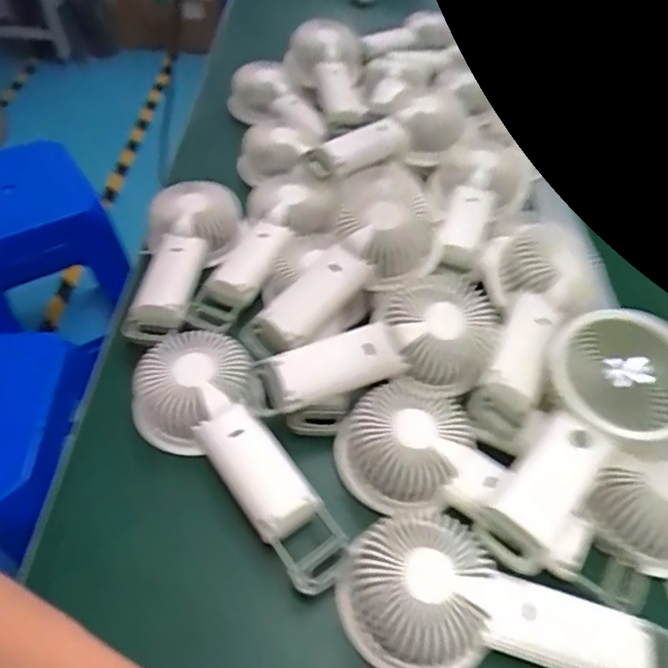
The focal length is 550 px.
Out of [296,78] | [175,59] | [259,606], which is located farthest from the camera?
[175,59]

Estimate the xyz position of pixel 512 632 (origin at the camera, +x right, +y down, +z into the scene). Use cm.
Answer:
(9.7, 16.1, 29.7)

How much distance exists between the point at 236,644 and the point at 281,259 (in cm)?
28.2

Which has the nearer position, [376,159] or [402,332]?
[402,332]

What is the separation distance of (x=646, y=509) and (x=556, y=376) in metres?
0.095

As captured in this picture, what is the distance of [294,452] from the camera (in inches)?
15.84

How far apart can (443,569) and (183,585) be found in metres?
0.163

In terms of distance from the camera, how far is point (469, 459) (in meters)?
0.358

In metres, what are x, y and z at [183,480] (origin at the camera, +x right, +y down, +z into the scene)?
(-0.105, 0.102, 0.382)

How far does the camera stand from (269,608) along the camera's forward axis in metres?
0.330

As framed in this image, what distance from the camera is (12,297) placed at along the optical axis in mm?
1472

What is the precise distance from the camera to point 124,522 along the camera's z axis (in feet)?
1.187

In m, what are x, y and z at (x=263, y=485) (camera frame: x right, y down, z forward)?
(-0.044, 0.094, 0.342)

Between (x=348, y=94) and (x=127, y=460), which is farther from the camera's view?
(x=348, y=94)

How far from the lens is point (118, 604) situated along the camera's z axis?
1.110 feet

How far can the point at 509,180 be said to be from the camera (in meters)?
0.518

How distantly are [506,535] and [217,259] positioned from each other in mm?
327

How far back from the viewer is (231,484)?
1.154 ft

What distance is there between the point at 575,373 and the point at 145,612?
31.0cm

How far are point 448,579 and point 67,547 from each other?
0.235 meters

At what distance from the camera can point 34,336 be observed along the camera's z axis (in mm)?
857

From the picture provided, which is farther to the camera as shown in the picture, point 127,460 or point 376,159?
point 376,159

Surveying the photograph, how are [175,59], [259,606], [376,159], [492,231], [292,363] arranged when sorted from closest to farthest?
1. [259,606]
2. [292,363]
3. [492,231]
4. [376,159]
5. [175,59]
